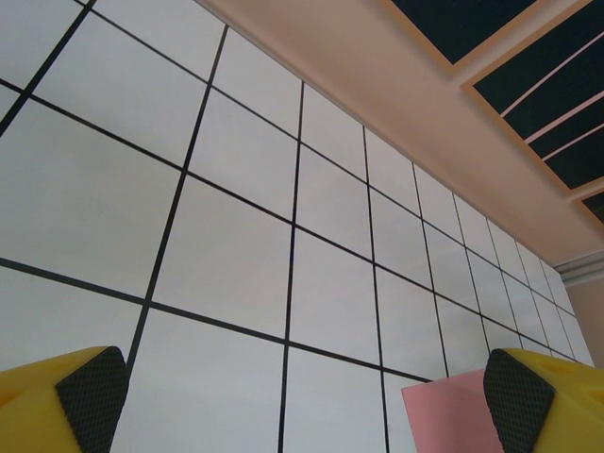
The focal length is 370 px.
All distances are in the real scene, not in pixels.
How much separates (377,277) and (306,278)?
9.4cm

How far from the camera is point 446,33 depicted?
41.6 cm

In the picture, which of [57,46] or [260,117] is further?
[260,117]

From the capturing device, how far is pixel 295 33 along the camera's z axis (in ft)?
1.368

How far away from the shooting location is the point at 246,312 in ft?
0.823

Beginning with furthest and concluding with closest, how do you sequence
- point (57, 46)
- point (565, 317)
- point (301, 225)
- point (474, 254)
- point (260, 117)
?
point (565, 317) > point (474, 254) > point (260, 117) > point (301, 225) > point (57, 46)

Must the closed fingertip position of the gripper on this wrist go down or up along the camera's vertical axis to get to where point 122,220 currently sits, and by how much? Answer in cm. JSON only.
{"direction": "up", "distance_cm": 3.9}

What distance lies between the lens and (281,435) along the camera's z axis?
229 millimetres

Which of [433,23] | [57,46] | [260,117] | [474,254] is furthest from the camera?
[474,254]

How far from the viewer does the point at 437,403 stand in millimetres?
338

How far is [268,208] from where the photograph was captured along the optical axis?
30.6cm

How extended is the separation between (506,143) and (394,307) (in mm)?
343

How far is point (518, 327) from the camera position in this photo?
529 millimetres

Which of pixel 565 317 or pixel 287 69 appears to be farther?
pixel 565 317

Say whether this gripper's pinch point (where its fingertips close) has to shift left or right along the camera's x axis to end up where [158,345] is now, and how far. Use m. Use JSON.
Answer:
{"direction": "left", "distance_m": 0.080}

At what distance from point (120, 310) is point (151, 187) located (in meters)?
0.084

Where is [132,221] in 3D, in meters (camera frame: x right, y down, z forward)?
(-0.102, -0.004, 0.226)

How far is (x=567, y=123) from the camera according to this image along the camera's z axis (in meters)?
0.511

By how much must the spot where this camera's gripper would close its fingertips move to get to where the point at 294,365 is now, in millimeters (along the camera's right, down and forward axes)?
(-5, 61, 164)

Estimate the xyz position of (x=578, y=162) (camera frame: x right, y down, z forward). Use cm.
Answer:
(43.1, -10.2, 57.2)

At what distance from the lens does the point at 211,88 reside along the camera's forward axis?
32.2 centimetres

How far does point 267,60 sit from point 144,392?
1.104 feet

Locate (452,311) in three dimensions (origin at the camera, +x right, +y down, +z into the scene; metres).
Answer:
(0.174, 0.095, 0.426)

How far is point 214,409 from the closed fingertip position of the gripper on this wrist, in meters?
0.144

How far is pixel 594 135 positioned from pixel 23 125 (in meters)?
0.661

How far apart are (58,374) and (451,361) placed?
38.5 cm

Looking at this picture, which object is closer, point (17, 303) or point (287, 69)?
point (17, 303)
